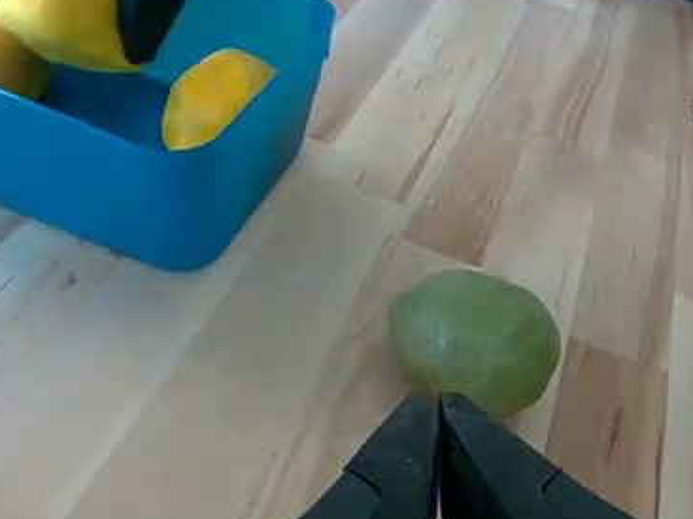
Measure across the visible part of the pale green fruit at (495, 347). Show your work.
Physical size ≈ 6.0 cm
Edges: (390, 310), (556, 369)
Size in the image = √((556 - 390)² + (369 - 310)²) = 176 px
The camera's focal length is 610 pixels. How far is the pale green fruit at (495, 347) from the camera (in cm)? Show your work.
Distance from the camera = focal length × physical size / size in the image = 610 × 6.0 / 176 = 20.8 cm
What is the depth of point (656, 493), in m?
0.22
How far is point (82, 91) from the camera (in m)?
0.29
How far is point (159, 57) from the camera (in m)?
0.30
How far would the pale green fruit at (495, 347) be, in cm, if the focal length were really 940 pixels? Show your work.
Distance from the camera = focal length × physical size / size in the image = 940 × 6.0 / 176 = 32.0 cm
